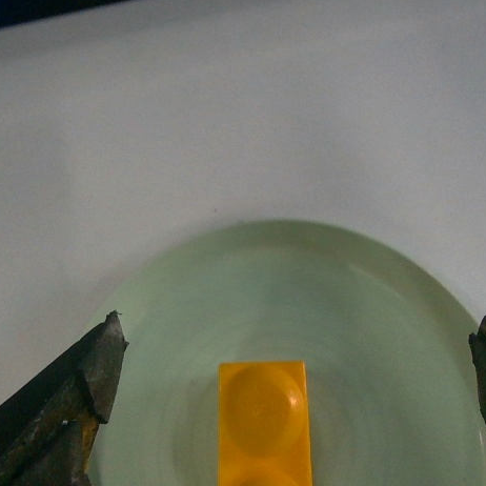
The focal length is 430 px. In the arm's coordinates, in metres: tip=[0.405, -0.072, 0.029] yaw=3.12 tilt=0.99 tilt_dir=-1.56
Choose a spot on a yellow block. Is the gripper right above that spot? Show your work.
Yellow block: pixel (265, 419)
Spot straight below the gripper: (295, 361)
Offset right in the picture ≈ -0.011 m
Offset up in the picture ≈ -0.015 m
Picture right, in the arm's axes = (cos(yaw), sin(yaw)) = (cos(3.12), sin(3.12)) = (-1.000, 0.022)
Picture up, in the arm's axes = (-sin(yaw), cos(yaw)) = (-0.022, -1.000)
Move = offset right · picture right + offset up · picture up = -0.011 · (-1.000, 0.022) + (-0.015) · (-0.022, -1.000) = (0.011, 0.015) m
Goal = tip + move = (0.405, -0.072) + (0.011, 0.015) = (0.416, -0.057) m
Distance to move = √(0.011² + 0.015²) = 0.019 m
Lined up (within 0.02 m)? 0.019 < 0.02, so yes
